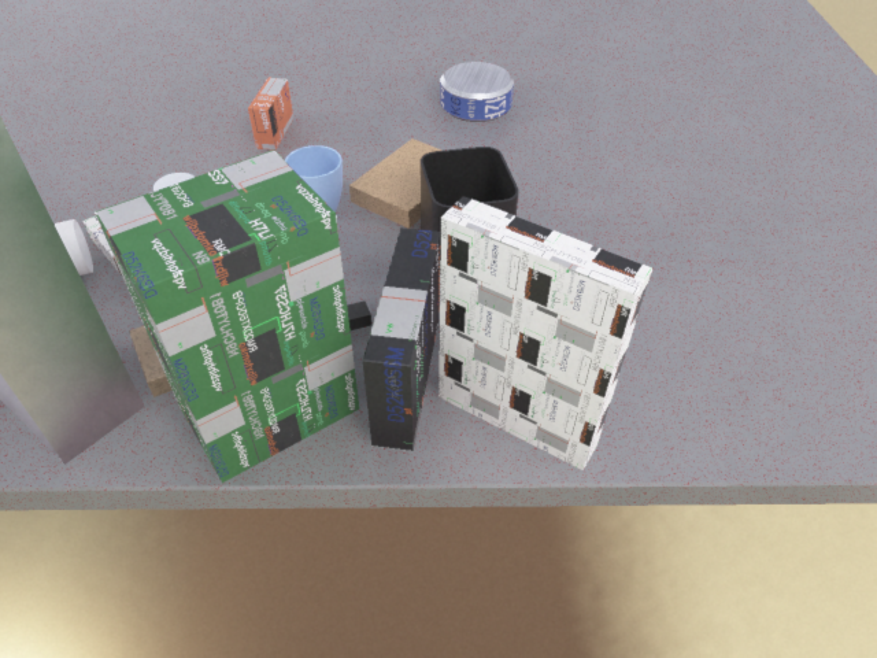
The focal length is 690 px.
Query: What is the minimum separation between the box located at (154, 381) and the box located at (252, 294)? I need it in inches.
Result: 0.8 inches
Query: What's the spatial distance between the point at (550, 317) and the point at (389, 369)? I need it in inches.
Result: 4.1 inches
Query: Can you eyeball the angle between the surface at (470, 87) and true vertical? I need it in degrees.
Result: 89 deg
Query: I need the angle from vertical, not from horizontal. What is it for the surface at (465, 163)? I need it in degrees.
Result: 0 deg
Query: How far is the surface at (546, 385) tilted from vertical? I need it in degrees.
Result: 0 deg
